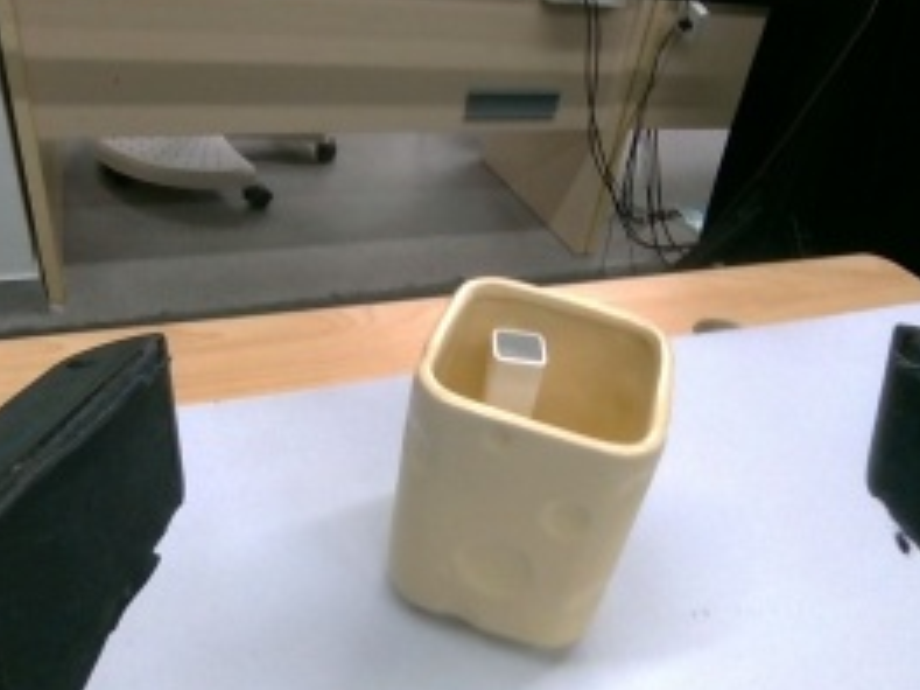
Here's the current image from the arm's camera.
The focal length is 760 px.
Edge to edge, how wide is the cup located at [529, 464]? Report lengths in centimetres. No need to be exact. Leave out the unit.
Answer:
8
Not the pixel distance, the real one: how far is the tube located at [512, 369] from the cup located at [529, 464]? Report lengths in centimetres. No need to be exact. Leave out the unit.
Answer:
6
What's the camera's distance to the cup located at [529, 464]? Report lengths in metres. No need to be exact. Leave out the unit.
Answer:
0.23
